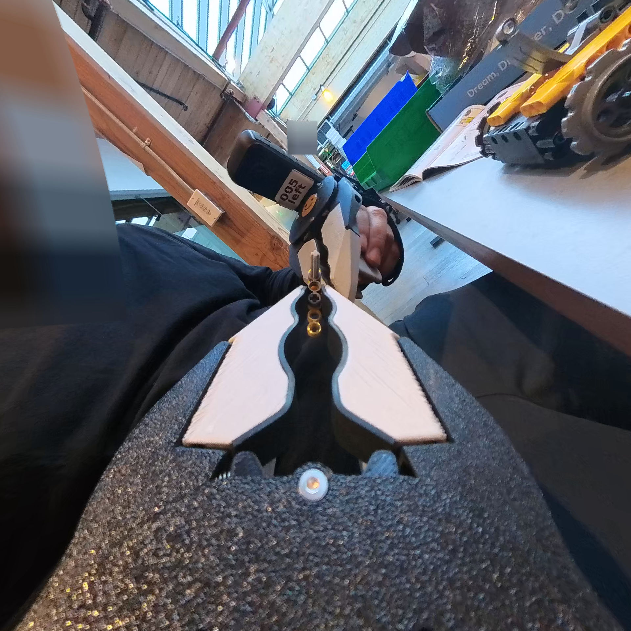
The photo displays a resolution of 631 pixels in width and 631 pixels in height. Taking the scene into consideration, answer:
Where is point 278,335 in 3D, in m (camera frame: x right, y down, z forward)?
(-0.014, 0.007, 0.098)

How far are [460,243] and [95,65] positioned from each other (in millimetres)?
1303

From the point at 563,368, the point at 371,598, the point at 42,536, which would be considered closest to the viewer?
the point at 371,598

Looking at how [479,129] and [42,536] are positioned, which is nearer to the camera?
[42,536]

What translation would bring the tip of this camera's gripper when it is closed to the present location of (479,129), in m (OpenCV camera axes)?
(0.130, -0.133, 0.057)

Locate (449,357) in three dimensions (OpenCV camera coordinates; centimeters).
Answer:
(12.6, 4.0, 25.1)

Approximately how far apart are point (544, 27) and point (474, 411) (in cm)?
52.9

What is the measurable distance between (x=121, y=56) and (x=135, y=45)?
0.20 metres

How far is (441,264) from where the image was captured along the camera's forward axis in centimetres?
160.7

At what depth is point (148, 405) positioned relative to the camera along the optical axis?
18.1 cm

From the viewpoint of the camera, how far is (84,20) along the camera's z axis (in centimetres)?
228.5

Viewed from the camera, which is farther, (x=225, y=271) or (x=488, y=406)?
(x=225, y=271)

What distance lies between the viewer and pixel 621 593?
0.329 feet

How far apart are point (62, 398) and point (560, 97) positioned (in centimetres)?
32.7

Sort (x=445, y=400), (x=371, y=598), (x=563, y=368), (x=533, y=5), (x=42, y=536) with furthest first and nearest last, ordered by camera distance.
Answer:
(x=533, y=5), (x=563, y=368), (x=42, y=536), (x=445, y=400), (x=371, y=598)

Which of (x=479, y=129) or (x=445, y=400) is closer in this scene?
(x=445, y=400)

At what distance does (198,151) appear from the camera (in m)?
1.01

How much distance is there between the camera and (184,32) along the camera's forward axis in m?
3.78

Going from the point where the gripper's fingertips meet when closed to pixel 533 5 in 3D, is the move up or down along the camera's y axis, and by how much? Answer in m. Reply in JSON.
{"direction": "up", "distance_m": 0.393}

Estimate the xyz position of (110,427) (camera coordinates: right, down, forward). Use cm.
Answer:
(-13.3, 7.3, 17.2)

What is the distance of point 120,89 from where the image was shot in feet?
2.90

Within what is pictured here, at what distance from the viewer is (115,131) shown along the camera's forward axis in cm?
92.2

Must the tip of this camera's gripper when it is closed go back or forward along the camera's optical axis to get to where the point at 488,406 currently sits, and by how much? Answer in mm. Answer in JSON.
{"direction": "forward", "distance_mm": 39}

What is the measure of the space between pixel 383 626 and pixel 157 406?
65 millimetres

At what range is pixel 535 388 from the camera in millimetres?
201

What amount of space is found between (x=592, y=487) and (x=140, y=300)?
33.3cm

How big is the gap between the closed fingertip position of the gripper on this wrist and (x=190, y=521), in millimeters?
120
